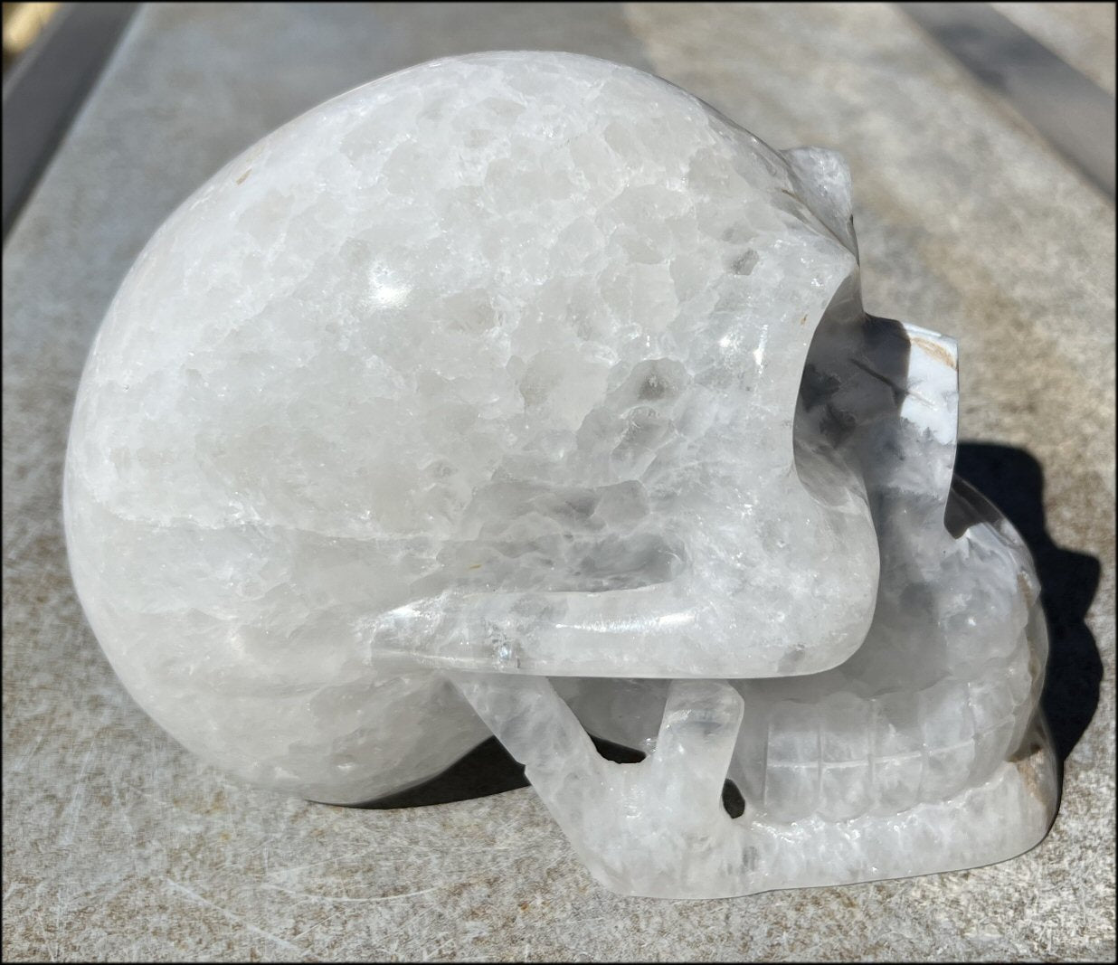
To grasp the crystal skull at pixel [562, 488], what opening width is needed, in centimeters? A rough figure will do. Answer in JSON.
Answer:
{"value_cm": 11}
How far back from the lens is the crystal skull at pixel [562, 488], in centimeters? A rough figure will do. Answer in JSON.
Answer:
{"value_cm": 27}
